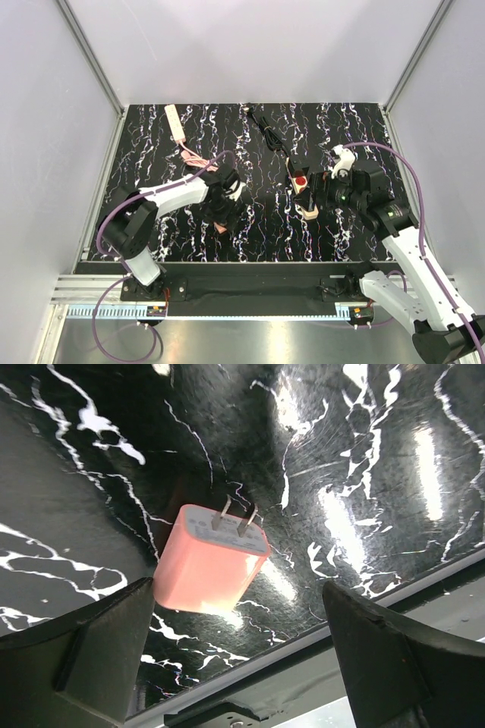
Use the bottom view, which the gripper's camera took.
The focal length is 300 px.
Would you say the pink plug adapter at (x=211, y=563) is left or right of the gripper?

left

